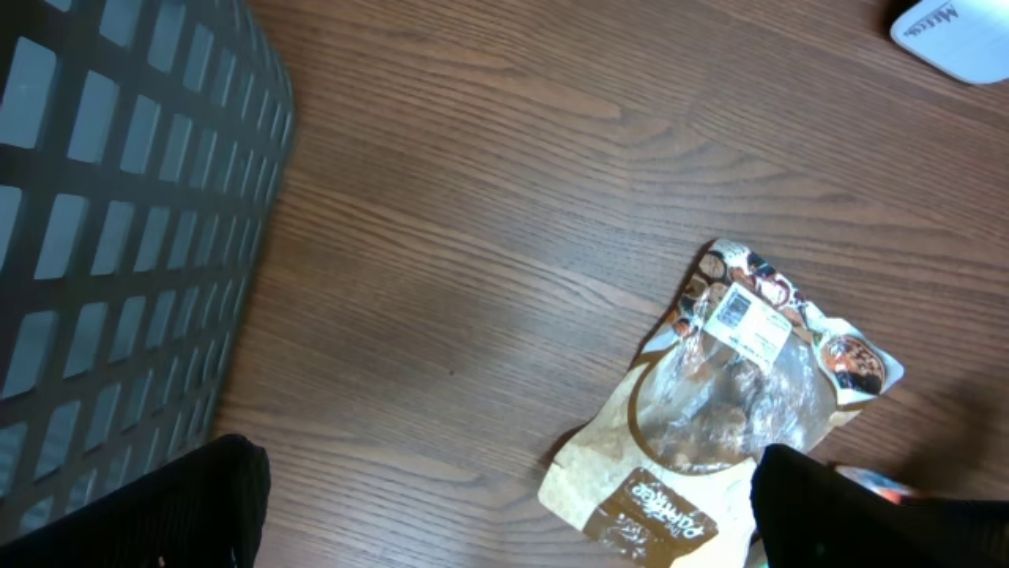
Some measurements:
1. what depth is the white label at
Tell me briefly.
It's about 346 mm away.
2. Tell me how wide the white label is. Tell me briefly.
About 49 mm across.
